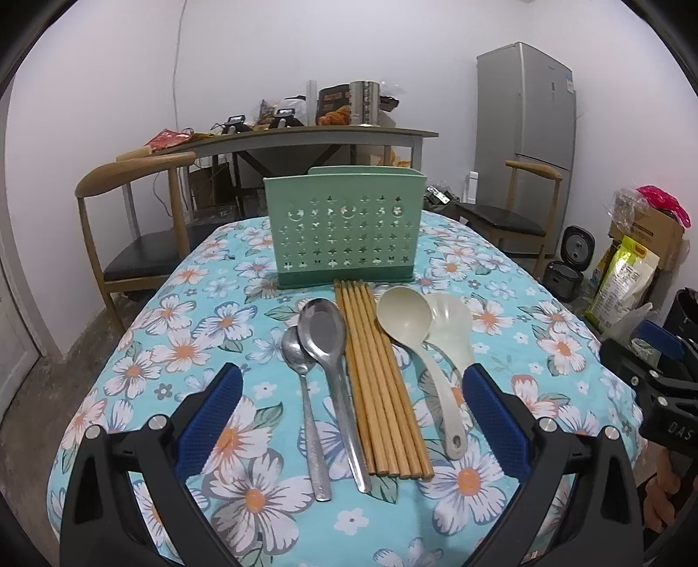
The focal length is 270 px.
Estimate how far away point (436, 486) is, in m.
0.123
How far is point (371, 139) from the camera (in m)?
0.715
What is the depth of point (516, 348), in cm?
21.7
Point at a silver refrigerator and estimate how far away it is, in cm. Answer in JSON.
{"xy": [527, 99], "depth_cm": 110.2}
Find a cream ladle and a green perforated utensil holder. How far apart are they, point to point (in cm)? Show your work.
Cream ladle: pixel (403, 309), depth ≈ 25.0 cm
Green perforated utensil holder: pixel (335, 225), depth ≈ 29.0 cm
Difference in the image plane ≈ 11.2 cm
Depth difference = 29.0 - 25.0 = 4.0 cm
Distance = √(difference in the image plane² + depth difference²) = √(11.2² + 4.0²) = 11.9 cm
